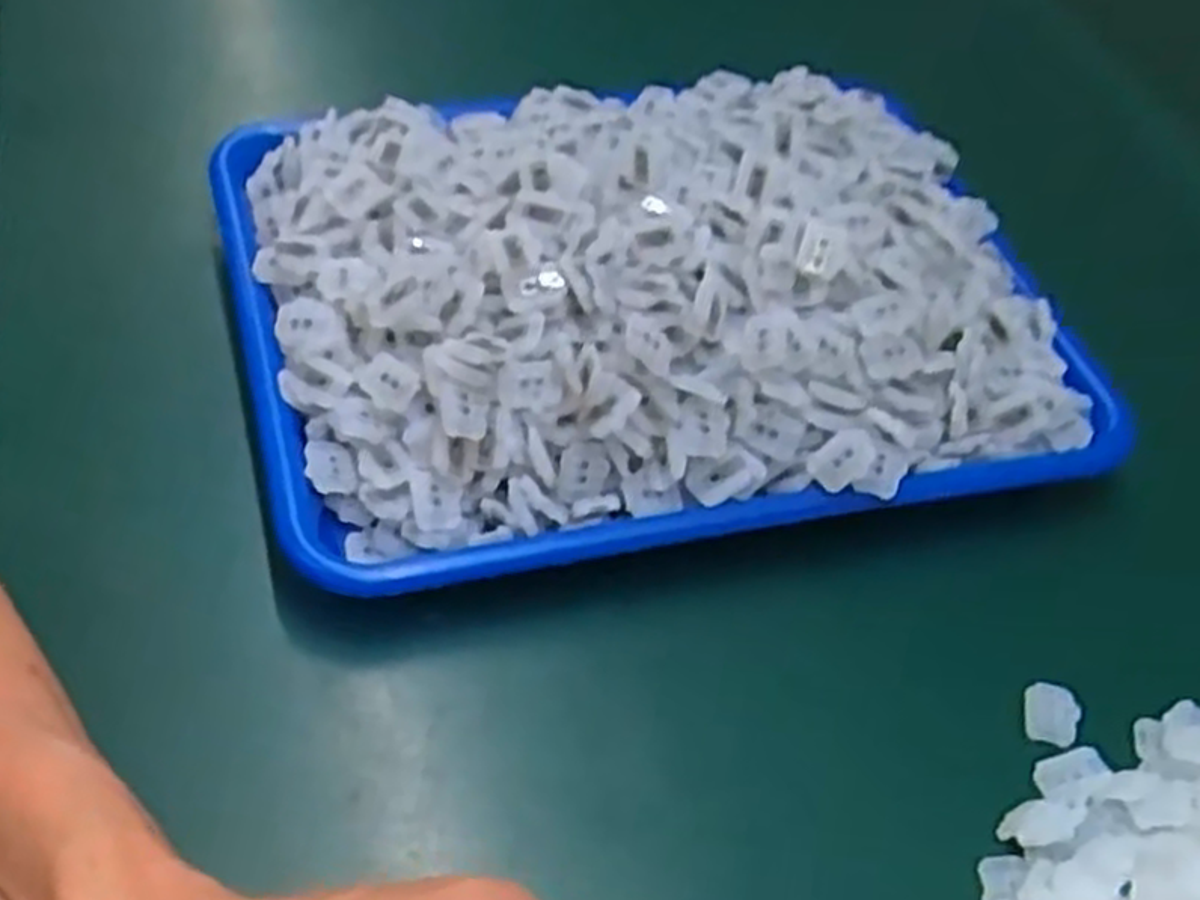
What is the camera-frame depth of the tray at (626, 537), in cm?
42.0
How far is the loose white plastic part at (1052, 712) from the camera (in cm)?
37.4
